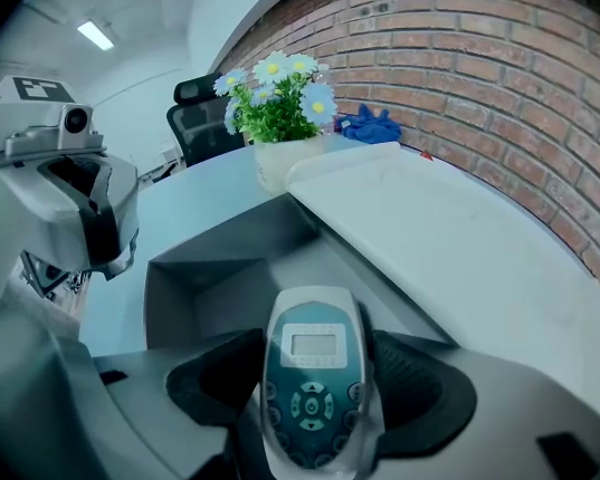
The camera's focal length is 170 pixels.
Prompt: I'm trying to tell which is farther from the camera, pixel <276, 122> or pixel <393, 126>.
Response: Pixel <393, 126>.

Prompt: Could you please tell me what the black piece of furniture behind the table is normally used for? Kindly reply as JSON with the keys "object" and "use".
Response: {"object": "office chair", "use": "sitting on, usually at a desk or table"}

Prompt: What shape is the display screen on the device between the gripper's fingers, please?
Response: A rectangle.

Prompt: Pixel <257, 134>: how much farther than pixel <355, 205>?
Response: Around 84 mm.

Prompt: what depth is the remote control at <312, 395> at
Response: Around 61 mm.

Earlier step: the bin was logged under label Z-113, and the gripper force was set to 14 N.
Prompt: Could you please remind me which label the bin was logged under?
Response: Label Z-113.

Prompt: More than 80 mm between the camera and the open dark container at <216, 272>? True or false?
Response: True.

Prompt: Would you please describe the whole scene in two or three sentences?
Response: A gripper with black fingertips holds a handheld device with buttons and a small screen above an open grey bin on a light blue table. A white slab lies beside the bin, with a pot of daisy-like flowers and a crumpled blue item further back. A brick wall runs along the right, and a black chair and part of some robotic equipment can be seen on the left.

